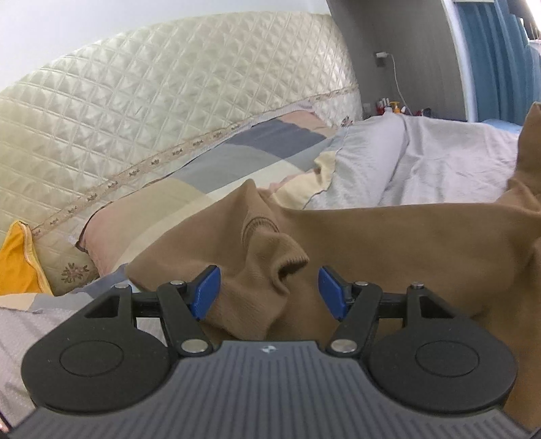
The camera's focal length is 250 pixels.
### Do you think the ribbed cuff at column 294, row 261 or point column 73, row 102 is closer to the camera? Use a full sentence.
Between the ribbed cuff at column 294, row 261 and point column 73, row 102, the one more in the foreground is the ribbed cuff at column 294, row 261.

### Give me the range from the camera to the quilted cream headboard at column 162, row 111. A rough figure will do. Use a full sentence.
From where the picture was taken, the quilted cream headboard at column 162, row 111 is about 22 inches away.

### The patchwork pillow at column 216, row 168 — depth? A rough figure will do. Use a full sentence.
The z-distance from the camera to the patchwork pillow at column 216, row 168 is 20 inches.

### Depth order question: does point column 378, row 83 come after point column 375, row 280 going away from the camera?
Yes.

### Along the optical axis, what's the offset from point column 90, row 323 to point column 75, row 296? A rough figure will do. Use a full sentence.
Subtracting the depth of point column 90, row 323 from that of point column 75, row 296 gives 7 inches.

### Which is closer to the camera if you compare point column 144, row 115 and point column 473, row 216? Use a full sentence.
Point column 144, row 115 and point column 473, row 216 differ in depth, and the closer of them is point column 473, row 216.

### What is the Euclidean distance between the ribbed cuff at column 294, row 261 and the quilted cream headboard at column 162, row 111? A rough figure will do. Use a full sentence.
A straight line from the ribbed cuff at column 294, row 261 to the quilted cream headboard at column 162, row 111 would be 23 inches long.

